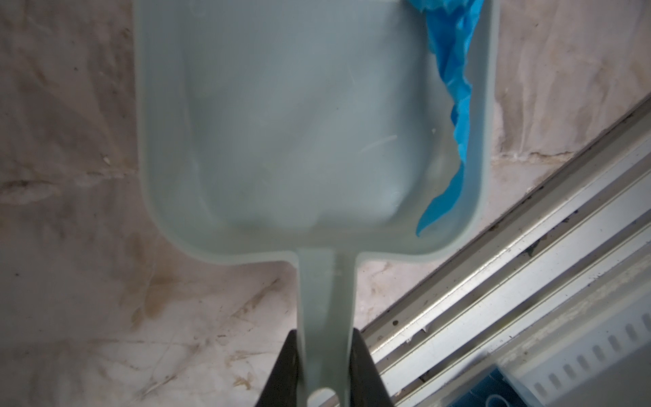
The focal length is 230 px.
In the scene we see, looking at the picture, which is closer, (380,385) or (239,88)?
(380,385)

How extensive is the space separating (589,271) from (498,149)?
99 mm

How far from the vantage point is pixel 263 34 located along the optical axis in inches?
3.68

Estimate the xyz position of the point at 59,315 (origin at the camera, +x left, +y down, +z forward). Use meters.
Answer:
(0.149, 0.053, 0.129)

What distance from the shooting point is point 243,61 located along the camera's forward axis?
9.5 centimetres

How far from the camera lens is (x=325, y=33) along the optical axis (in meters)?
0.094

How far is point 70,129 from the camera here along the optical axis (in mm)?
103

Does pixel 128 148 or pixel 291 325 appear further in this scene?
pixel 291 325

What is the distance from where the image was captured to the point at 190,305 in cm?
13.1

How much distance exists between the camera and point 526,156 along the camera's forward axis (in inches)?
4.55

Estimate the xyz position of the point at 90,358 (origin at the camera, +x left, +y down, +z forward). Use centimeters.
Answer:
(14.1, 8.1, 13.8)

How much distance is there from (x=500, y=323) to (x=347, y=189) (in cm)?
13.5

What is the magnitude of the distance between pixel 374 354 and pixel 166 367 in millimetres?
131

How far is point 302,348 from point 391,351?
0.303ft

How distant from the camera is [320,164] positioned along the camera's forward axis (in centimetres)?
10.5

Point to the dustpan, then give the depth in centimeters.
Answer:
(281, 123), 10.1 centimeters

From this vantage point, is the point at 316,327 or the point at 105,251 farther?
the point at 105,251

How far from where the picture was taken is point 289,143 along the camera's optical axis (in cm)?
10.3
